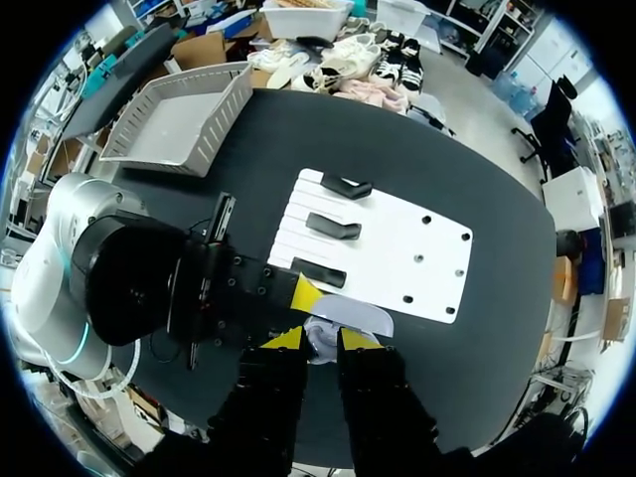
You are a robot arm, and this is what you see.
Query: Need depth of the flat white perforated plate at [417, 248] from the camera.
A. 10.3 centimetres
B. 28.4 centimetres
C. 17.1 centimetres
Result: B.
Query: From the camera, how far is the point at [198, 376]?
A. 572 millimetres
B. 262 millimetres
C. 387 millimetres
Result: B.
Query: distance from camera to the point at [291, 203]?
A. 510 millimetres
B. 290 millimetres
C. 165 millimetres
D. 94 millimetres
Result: B.
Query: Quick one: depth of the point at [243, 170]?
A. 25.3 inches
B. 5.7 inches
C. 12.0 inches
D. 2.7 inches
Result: C.
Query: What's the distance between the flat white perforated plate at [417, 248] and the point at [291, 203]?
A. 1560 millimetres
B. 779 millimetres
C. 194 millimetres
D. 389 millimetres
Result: C.
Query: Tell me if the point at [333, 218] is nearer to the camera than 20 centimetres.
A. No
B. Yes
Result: A.
